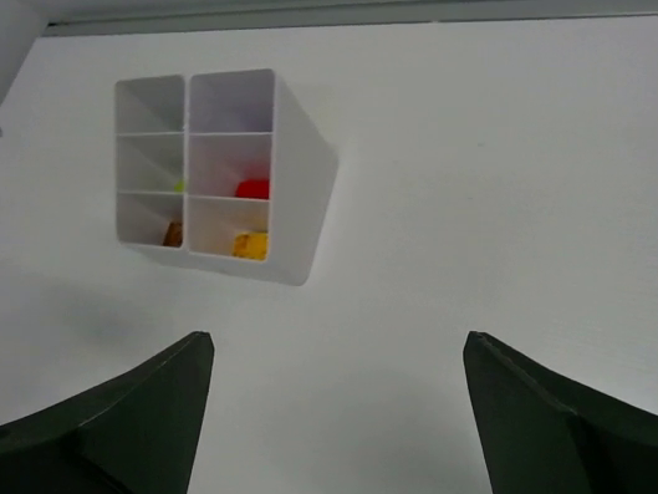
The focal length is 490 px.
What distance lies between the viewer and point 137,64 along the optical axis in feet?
2.386

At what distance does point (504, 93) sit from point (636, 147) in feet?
0.414

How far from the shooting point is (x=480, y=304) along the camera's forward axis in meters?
0.396

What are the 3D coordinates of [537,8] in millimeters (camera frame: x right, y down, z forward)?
(207, -236, 485)

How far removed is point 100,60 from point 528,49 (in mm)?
629

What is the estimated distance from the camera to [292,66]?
0.591 m

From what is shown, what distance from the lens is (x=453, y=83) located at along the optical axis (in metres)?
0.487

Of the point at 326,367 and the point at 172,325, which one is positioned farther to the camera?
the point at 172,325

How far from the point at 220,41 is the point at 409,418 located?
21.20 inches

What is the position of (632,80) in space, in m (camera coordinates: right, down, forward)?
(0.259, -0.142, 0.412)

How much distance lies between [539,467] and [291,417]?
0.360 meters

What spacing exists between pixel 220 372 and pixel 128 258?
0.671 feet

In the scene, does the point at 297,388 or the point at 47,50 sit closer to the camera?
the point at 297,388

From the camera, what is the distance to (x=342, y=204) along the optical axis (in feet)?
1.602

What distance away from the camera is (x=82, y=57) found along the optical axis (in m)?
0.798

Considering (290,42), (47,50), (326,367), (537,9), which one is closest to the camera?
(326,367)

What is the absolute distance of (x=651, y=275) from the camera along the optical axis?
1.150 feet

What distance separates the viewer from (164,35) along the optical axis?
2.379 feet

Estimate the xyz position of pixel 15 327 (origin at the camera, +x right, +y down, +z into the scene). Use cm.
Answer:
(-40.0, 10.4, 62.9)

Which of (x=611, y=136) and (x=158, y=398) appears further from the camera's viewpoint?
(x=611, y=136)

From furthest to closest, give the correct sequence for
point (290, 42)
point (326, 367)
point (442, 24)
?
1. point (290, 42)
2. point (442, 24)
3. point (326, 367)

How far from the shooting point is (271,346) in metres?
0.462

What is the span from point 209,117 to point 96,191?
0.279m
